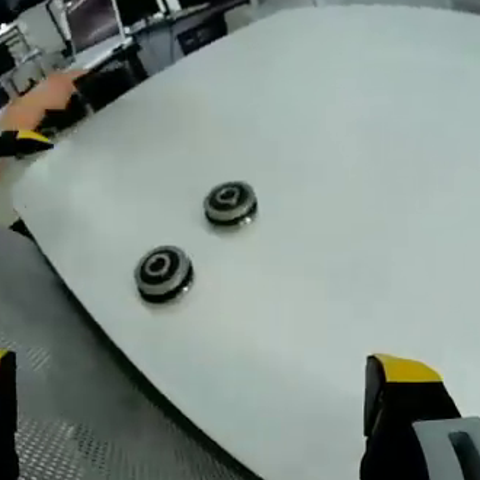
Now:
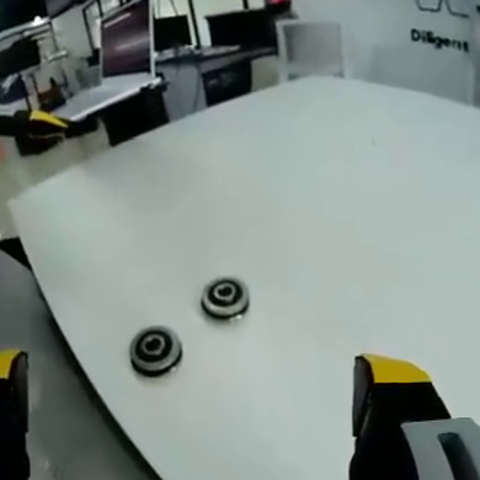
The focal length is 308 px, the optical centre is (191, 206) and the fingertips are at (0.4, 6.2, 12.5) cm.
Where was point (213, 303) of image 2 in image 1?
[216, 209]
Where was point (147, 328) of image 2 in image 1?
[151, 250]
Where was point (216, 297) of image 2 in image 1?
[218, 202]
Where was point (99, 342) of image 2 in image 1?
[104, 280]
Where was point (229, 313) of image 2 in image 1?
[235, 216]
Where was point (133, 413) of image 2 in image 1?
[145, 349]
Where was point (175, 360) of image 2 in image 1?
[184, 279]
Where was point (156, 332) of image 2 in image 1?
[160, 252]
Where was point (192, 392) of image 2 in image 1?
[203, 313]
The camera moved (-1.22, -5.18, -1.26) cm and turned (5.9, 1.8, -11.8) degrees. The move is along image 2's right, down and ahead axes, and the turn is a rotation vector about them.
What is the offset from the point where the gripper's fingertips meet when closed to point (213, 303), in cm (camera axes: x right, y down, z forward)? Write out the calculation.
Match in image 1: (216, 209)
Lens distortion: small
With the camera's turn undone = (216, 209) rotated by (-5.9, -1.8, 11.8) degrees = (202, 245)
Shift in y = 245 − 303 = -58 px
Pixels from centre = 245 − 206 = 39 px
Depth = (focal length × move down − pixels from centre × move ahead) ÷ shift = (308 × (-5.18) − 39 × (-1.26)) ÷ (-58) = (-1595.44 − (-49.14)) ÷ (-58) = -1546.3 ÷ (-58) = 26.7 cm
Right of the camera ≈ 2.0 cm
Down from the camera ≈ 8.7 cm
Offset = (right, down, depth) − fingertips = (2.0, 8.7, 26.7) − (0.4, 6.2, 12.5) = (1.6, 2.5, 14.2) cm
If I closed now, would that point be between the fingertips? no
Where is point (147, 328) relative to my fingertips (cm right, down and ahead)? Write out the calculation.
Match in image 1: (151, 250)
Lens distortion: too large to triangulate
Depth ≈ 24.6 cm
Right of the camera ≈ -3.7 cm
Down from the camera ≈ 10.4 cm
Offset = (right, down, depth) − fingertips = (-3.7, 10.4, 24.6) − (0.4, 6.2, 12.5) = (-4.1, 4.2, 12.1) cm
If I closed now, would that point be between the fingertips? no
